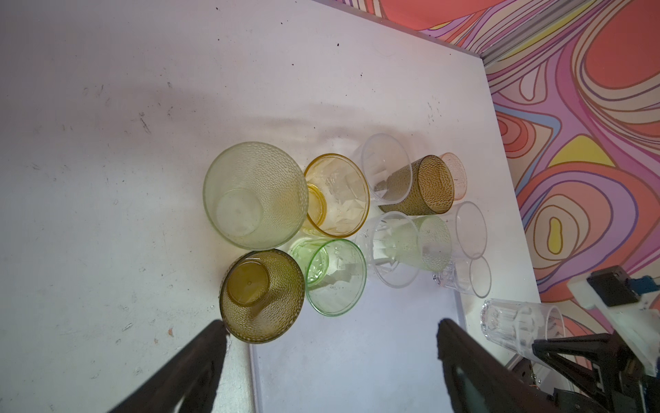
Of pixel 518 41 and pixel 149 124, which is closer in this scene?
pixel 149 124

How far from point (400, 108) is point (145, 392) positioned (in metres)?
0.48

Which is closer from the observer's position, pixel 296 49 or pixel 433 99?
pixel 296 49

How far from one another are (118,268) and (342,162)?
0.766 ft

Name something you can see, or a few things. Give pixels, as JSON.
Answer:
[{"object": "pale frosted green glass", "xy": [255, 195]}]

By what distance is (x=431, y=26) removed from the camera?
54.2 centimetres

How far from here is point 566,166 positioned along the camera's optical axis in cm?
61.1

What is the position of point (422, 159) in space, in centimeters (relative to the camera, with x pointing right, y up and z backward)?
(12.4, 5.5, -31.2)

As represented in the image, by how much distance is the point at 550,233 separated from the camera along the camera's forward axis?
662mm

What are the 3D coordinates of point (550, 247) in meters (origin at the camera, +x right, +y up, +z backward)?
(0.639, -0.121, -0.668)

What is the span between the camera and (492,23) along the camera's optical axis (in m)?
0.58

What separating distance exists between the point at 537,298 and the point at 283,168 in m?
0.80

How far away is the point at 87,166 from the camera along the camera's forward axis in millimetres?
212

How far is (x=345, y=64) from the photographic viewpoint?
15.39 inches

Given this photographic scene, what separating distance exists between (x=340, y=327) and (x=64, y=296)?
0.919 ft

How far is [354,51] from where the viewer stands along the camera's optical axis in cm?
40.7

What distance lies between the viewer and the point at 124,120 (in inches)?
9.05

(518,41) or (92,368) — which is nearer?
(92,368)
